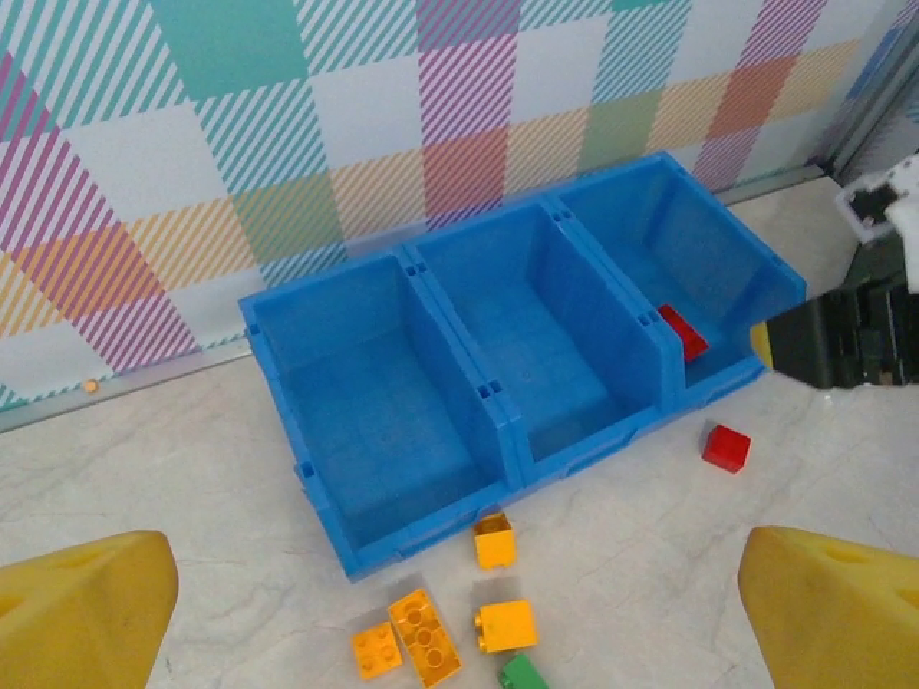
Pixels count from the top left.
Only counting the approach direction, the blue tray at 451,372 is forward of the fingertip plane by 349 millimetres.
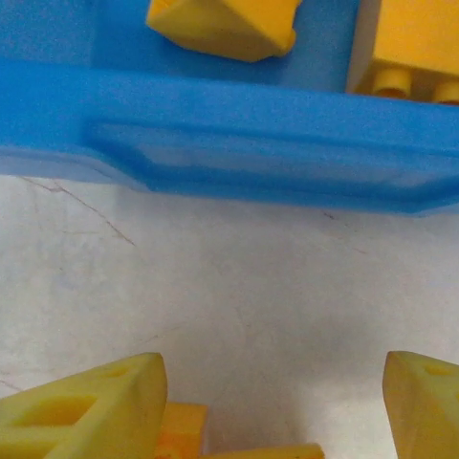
Only counting the approach direction, the yellow-orange lego at 250,31 is forward of the fingertip plane by 49 millimetres.
